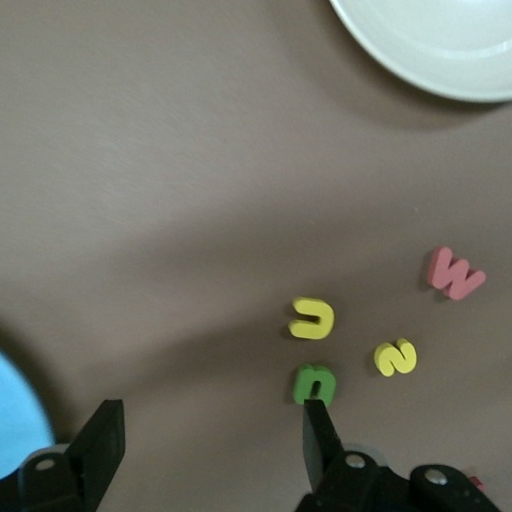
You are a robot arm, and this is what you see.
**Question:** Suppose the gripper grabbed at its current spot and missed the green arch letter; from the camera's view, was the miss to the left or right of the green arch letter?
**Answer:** left

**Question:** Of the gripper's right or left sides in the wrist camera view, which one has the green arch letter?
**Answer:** right

